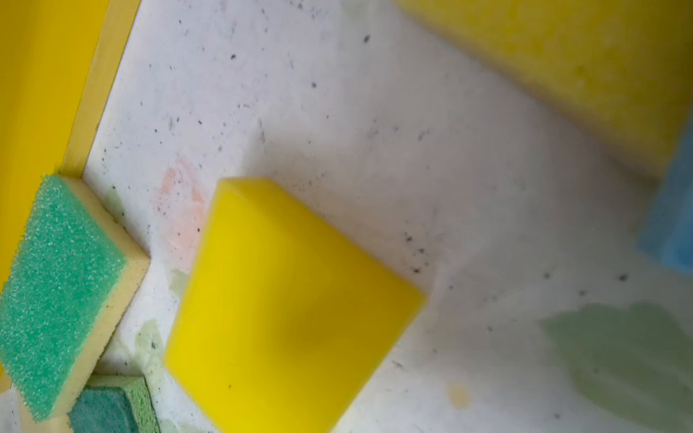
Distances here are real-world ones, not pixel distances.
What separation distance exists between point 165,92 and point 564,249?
15.6cm

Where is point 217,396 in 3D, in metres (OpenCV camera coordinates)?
(-0.050, 0.065, 0.126)

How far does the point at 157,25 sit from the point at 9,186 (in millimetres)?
159

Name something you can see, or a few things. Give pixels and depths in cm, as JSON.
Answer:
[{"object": "blurred yellow sponge", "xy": [288, 321], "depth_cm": 10.8}]

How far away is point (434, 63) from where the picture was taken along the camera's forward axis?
0.109 metres

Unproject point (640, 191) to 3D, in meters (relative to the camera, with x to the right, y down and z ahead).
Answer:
(0.065, -0.004, 0.094)

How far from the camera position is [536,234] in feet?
0.336

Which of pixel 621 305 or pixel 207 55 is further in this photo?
pixel 207 55

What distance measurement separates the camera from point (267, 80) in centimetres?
13.1

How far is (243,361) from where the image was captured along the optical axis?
0.387ft

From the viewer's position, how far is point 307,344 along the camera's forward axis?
10.5 centimetres

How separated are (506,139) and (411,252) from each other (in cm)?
3.8

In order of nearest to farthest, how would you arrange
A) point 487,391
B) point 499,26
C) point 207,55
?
1. point 499,26
2. point 487,391
3. point 207,55

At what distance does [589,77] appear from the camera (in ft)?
0.273

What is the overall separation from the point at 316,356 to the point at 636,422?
82 millimetres

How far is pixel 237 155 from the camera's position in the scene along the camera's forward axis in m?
0.140

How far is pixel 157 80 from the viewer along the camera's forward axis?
0.506ft
